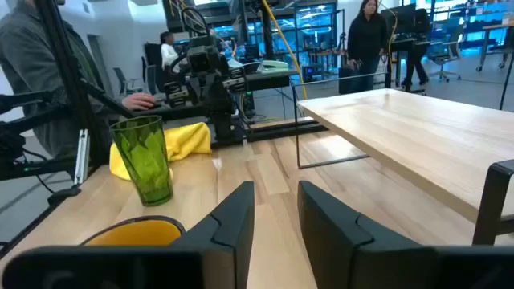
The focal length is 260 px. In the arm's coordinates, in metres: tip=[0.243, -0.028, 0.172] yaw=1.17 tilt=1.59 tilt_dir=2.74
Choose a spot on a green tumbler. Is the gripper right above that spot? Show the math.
Green tumbler: at (138, 133)
Spot straight below the gripper: below the image
Error right in the image ≈ -0.216 m
Error up in the image ≈ 0.329 m
Image right, in the arm's axes = (cos(yaw), sin(yaw)) = (cos(1.17), sin(1.17)) = (0.390, 0.921)
Image up, in the arm's axes = (-sin(yaw), cos(yaw)) = (-0.921, 0.390)
Move = error right * image right + error up * image up = -0.216 * (0.390, 0.921) + 0.329 * (-0.921, 0.390) = (-0.387, -0.071) m
Goal = tip + move = (0.243, -0.028) + (-0.387, -0.071) = (-0.144, -0.099) m
Length of the move = sqrt((-0.387)^2 + (-0.071)^2) = 0.393 m
Lined up (within 0.02 m)? 0.393 >= 0.02, so no
